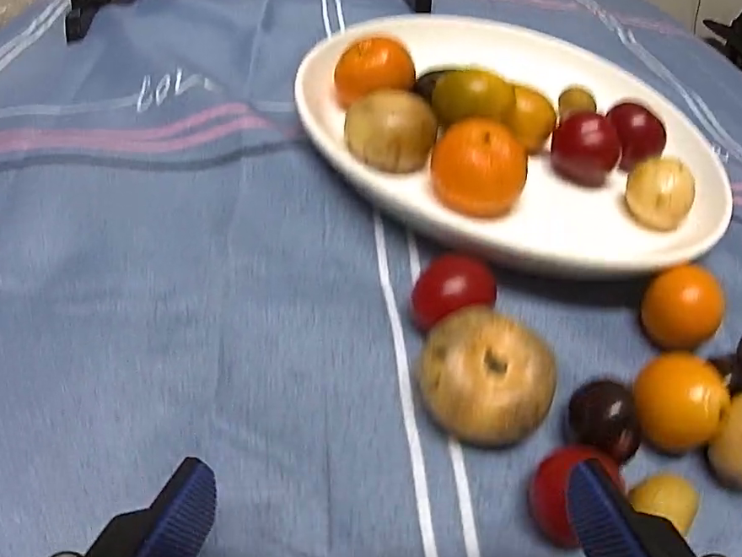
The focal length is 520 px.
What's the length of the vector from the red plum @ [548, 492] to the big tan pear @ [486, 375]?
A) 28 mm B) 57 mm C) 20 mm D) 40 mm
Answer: D
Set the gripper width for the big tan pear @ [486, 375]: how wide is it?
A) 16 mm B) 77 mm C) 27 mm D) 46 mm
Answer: D
